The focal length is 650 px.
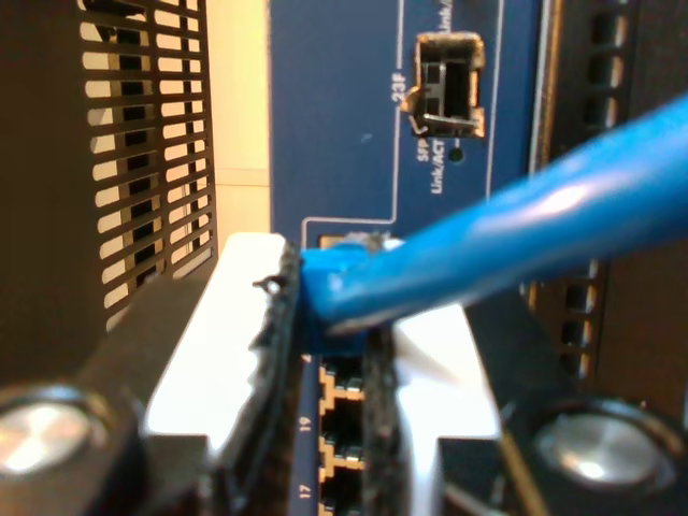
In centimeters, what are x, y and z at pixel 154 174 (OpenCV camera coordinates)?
(-12.4, -5.1, 41.3)

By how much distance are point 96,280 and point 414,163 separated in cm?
28.1

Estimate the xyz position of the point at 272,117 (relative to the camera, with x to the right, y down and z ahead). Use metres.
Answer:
(-0.013, -0.023, 0.110)

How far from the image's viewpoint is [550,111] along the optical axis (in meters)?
0.095

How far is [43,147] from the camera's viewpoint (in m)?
0.300

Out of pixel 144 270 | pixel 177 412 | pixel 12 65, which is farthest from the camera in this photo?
pixel 144 270

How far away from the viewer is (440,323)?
0.086m

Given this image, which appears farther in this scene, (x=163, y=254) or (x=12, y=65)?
(x=163, y=254)

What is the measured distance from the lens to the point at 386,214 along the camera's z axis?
11.2 centimetres

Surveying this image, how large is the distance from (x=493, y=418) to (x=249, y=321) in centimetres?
3.3

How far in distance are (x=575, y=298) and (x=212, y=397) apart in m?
0.061

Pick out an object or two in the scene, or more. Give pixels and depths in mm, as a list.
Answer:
- blue network switch (344,129): 109 mm

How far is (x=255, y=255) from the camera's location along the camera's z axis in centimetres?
10.3

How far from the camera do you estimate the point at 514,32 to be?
10.1 centimetres

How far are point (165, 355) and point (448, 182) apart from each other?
5.5 cm

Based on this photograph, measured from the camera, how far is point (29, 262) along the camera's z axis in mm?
295

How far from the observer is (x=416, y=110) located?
107 millimetres

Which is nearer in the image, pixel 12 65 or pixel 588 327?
pixel 588 327
